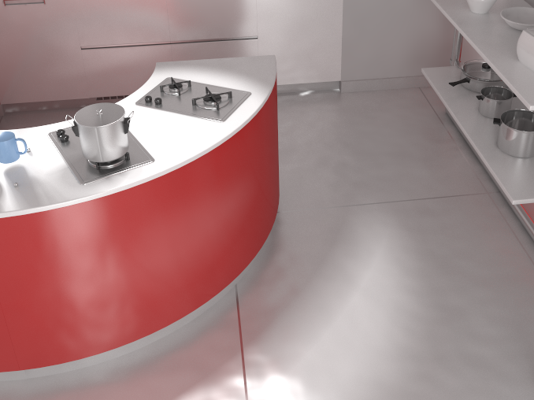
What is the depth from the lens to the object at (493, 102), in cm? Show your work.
Edge pixels: (476, 96), (514, 96)
Physical size across the line of sight ≈ 21.7 cm
Apparent size = 514 - 476 = 38 px
Focal length ≈ 700 px
Distance = focal length × physical size / apparent size = 700 × 21.7 / 38 = 399.7 cm
